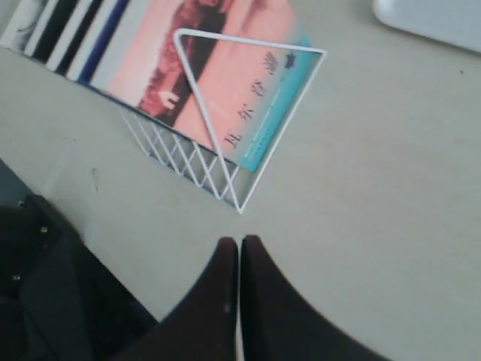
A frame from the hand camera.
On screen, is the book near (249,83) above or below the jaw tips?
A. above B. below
A

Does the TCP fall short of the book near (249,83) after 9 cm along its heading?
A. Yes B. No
A

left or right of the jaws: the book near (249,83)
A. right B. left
A

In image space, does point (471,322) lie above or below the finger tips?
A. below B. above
A

